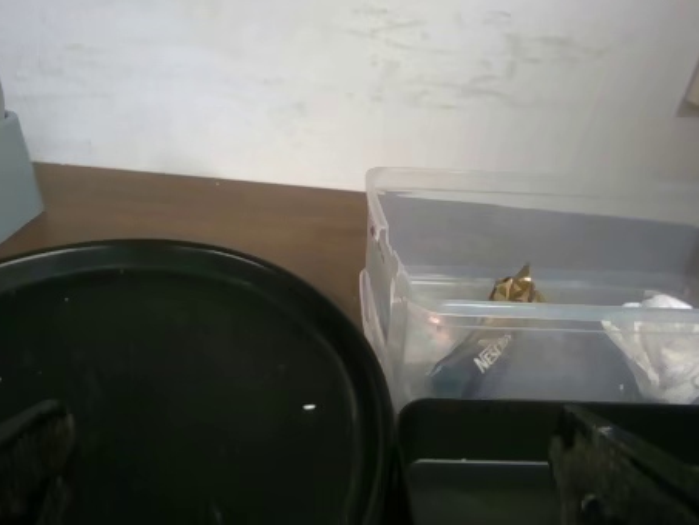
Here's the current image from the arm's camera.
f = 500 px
Find: distance between gripper tips and the white tissue @ [671, 349]. (in millimetres)
=> Roughly 267 millimeters
